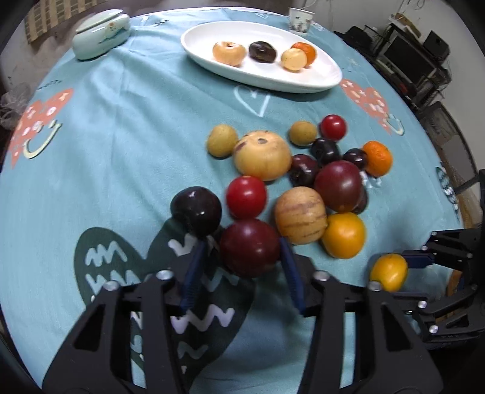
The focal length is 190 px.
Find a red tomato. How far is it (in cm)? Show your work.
Location: (246, 197)
Edges: (225, 198), (267, 198)
Apparent span = 267 - 225 = 42 px
Physical span ≈ 2.8 cm
Depth = focal length * physical span / apparent span = 190 * 2.8 / 42 = 12.7 cm
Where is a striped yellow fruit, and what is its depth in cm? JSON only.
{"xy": [300, 214], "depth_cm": 11.1}
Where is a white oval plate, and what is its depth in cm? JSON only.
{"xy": [321, 79], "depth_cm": 23.3}
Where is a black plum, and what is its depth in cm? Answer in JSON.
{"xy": [196, 209], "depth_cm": 11.1}
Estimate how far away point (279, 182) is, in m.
0.154
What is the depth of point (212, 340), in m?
0.092
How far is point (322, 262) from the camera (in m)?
0.133
